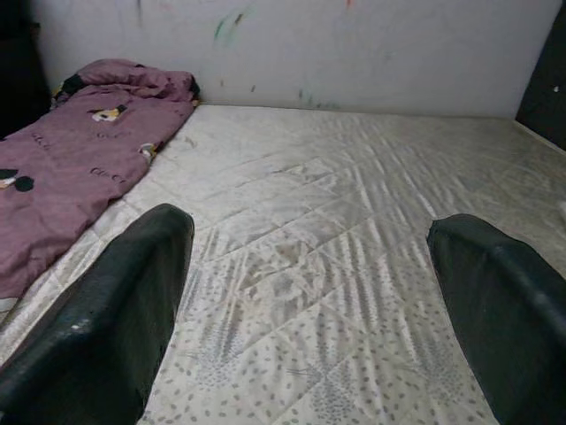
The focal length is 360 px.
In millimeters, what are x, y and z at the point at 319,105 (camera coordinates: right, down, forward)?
(128, -397, 1387)

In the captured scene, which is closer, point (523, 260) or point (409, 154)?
point (523, 260)

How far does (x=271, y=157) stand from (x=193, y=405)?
0.693 meters

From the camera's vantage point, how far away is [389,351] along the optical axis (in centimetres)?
50.0

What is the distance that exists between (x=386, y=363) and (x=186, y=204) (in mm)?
514

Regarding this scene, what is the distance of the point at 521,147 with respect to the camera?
116.6 centimetres

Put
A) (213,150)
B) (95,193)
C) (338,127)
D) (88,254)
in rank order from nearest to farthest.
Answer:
(88,254) → (95,193) → (213,150) → (338,127)

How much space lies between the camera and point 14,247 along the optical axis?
23.53 inches

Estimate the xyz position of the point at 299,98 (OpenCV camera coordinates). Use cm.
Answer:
(5.0, -42.1, 137.5)

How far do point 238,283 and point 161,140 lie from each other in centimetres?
60.1

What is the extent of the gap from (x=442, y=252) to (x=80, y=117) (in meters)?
1.269

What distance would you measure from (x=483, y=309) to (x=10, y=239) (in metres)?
0.752

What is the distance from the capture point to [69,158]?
89.8 centimetres

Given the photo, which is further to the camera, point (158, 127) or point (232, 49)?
point (232, 49)

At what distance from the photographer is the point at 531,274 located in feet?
0.223

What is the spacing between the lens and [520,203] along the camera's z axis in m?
0.869

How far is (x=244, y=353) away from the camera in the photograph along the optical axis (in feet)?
1.599

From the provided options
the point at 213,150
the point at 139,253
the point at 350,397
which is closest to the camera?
the point at 139,253

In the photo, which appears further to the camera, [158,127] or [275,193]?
[158,127]

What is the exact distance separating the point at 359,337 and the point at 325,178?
475 mm

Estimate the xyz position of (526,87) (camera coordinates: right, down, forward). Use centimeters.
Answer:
(88.4, -44.8, 132.8)

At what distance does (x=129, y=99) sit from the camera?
49.21 inches

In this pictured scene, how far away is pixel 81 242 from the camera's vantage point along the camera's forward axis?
0.671 meters
